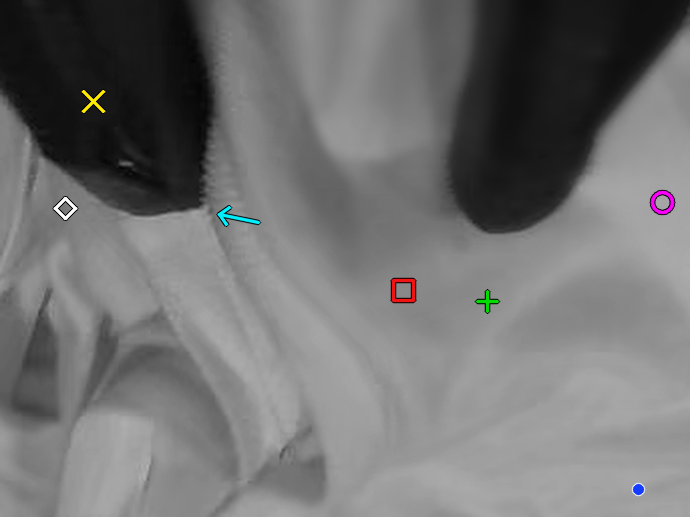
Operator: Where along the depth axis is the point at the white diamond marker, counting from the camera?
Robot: Somewhere near 135 mm.
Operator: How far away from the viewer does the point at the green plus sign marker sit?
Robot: It's roughly 109 mm from the lens.
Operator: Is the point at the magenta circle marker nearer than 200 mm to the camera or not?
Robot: Yes.
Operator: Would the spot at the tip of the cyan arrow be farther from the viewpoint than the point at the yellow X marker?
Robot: Yes.
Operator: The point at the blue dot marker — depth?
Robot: The camera is 169 mm from the point at the blue dot marker.
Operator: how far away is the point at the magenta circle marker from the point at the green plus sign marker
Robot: Straight line: 27 mm.
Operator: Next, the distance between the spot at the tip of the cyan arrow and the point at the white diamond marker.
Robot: approx 46 mm
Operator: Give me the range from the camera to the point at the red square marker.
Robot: Maybe 102 mm.
